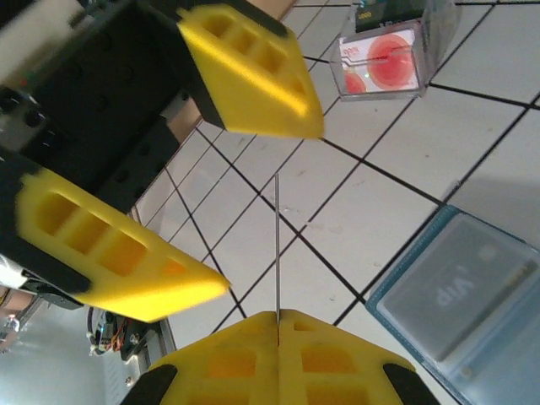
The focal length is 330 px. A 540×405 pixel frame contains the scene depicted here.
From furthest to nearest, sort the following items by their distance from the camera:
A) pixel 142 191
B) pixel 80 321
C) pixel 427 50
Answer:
pixel 80 321 → pixel 427 50 → pixel 142 191

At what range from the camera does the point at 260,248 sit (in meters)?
0.377

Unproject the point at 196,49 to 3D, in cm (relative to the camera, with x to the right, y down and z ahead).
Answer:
(-2.7, -5.8, 12.3)

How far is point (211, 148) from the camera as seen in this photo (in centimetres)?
57.4

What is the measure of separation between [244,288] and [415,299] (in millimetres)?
186

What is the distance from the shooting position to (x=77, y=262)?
0.302 ft

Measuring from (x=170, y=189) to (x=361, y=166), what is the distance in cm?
38.3

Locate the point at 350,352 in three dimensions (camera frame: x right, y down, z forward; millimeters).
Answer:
(17, 30, 68)

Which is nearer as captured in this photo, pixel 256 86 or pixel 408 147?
pixel 256 86

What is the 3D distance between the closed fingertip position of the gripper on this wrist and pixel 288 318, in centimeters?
1.2

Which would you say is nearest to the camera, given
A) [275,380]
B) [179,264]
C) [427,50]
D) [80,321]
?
[275,380]

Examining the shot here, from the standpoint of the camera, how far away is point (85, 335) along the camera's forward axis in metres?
0.552

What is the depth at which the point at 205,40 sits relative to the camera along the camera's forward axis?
4.64 inches

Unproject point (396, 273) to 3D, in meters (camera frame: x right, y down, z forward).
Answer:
(0.098, 0.052, 0.256)

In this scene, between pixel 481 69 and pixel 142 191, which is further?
pixel 481 69

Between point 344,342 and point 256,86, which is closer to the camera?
point 344,342

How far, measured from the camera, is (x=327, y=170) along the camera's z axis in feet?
1.202

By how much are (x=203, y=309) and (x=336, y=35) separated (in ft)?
1.381

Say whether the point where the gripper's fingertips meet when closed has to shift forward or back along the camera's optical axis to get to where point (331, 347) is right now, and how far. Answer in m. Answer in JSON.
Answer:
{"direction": "back", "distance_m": 0.023}

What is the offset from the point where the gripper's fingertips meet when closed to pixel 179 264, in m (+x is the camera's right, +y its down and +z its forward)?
(-0.028, -0.018, 0.003)

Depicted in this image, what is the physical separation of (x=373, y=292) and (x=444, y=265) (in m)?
0.059

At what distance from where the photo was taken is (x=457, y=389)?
195 mm

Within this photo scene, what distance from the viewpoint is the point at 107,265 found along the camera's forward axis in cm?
9.4

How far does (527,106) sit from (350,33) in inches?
7.85

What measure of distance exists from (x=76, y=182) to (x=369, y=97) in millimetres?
326

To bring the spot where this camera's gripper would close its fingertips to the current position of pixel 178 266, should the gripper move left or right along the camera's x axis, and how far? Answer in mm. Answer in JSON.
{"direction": "left", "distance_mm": 28}

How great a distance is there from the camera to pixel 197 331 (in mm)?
380
